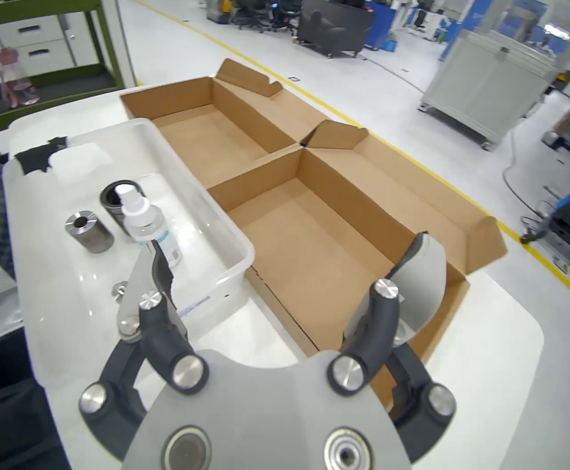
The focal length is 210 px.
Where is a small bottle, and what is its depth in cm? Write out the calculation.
Position in the image: (145, 222)
Edges: (134, 239), (160, 209)
Size in pixels = √((160 − 134)² + (239 − 209)²) = 40 px
Physical size ≈ 3.8 cm
Depth = focal length × physical size / size in pixels = 210 × 3.8 / 40 = 19.9 cm
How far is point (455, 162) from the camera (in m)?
1.887
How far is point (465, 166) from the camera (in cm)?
189.4
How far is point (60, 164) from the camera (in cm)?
28.8
